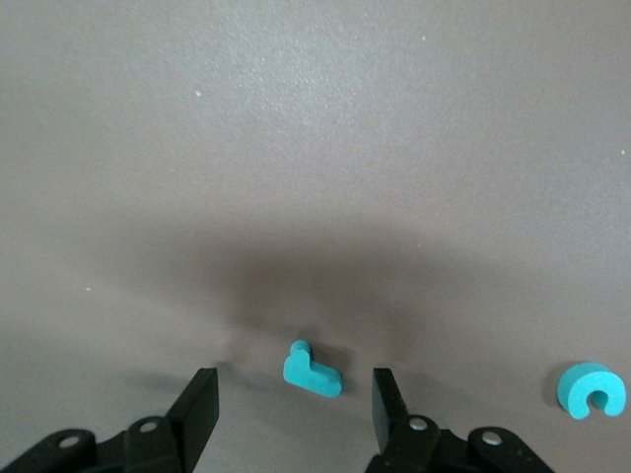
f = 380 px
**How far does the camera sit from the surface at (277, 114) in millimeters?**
roughly 145 millimetres

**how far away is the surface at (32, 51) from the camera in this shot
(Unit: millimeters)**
roughly 140 millimetres

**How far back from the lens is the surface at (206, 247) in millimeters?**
roughly 154 millimetres

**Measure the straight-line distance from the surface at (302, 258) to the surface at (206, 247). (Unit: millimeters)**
roughly 39 millimetres

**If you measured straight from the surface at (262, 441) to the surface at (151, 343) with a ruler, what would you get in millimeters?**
roughly 66 millimetres

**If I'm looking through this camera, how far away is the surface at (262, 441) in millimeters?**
roughly 170 millimetres

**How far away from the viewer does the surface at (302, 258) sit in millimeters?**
roughly 155 millimetres

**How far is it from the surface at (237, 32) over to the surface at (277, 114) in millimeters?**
roughly 33 millimetres

